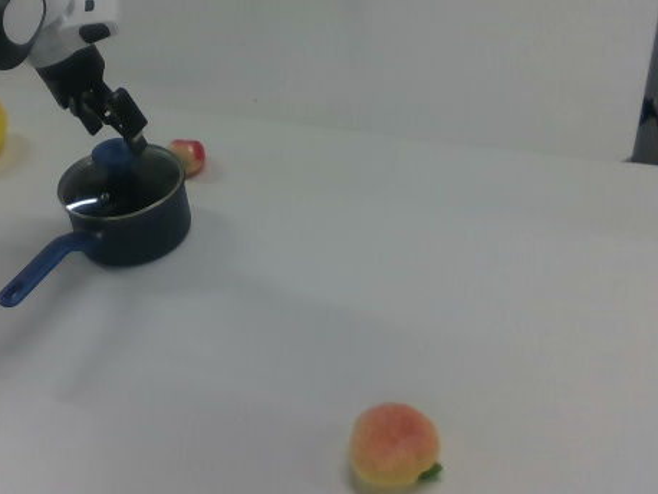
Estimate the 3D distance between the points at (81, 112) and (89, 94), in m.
0.10
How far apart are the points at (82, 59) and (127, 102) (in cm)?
7.2
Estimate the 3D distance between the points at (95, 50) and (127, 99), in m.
0.07
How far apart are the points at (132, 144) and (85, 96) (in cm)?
8.3
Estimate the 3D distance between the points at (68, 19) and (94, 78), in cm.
8.7
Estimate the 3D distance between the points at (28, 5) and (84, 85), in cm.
15.8
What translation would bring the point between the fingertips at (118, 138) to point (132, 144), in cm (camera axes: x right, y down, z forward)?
2.3, 0.8, -4.7
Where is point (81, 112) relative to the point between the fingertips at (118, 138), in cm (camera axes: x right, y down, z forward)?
-4.8, -3.3, 0.1
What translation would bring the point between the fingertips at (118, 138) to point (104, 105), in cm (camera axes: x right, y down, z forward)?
-0.7, -3.7, -8.3
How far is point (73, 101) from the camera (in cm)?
106.5
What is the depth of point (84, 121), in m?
1.13
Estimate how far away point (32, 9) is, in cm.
88.3
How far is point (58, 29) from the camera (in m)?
0.95
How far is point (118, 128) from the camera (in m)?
1.05
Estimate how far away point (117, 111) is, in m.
1.02
